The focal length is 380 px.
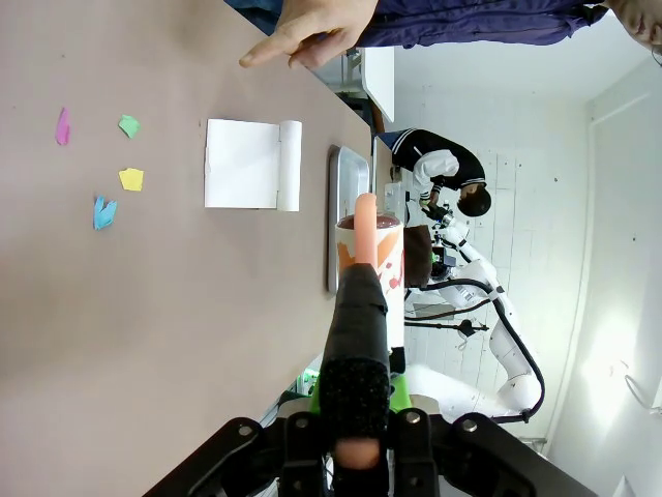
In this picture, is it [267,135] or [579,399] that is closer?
[267,135]

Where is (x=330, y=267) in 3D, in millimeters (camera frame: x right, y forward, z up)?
(-1, 864, -31)

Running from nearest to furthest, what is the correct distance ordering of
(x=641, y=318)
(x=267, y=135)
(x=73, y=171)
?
(x=73, y=171) → (x=267, y=135) → (x=641, y=318)

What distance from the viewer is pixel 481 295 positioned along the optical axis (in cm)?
111.0

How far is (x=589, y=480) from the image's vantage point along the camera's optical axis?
225.7cm

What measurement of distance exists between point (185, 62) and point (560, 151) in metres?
4.00

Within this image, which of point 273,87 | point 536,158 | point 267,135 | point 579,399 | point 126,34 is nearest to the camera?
point 126,34

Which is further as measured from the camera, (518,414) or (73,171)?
(518,414)

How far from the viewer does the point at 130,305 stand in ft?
1.01

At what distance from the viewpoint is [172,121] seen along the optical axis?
34.2cm

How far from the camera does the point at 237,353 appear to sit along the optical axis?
49.6 cm

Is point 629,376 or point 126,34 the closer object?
point 126,34

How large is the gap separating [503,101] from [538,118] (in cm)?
41.7

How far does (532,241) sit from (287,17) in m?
3.85

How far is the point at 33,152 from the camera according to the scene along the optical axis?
199mm

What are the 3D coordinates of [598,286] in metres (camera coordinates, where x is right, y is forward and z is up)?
(2.581, 2.973, -0.310)

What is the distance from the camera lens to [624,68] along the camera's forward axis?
7.212ft

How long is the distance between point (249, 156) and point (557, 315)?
4.01 metres

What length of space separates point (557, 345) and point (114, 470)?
424.1 centimetres

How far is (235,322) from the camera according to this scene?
19.32 inches

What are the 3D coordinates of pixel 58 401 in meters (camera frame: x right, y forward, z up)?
(-0.216, 0.225, -0.116)

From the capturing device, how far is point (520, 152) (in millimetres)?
3472

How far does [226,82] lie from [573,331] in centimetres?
416.3
